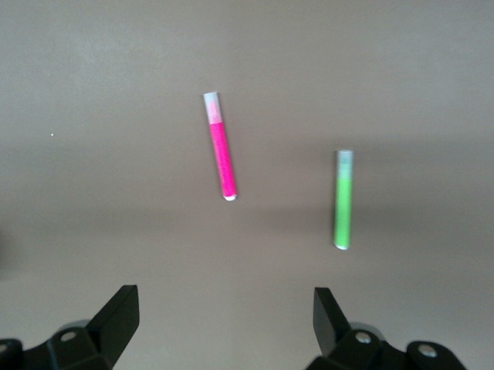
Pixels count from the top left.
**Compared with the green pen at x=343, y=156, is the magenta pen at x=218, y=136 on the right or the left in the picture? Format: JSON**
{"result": "left"}

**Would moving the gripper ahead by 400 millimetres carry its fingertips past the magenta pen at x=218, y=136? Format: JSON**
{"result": true}

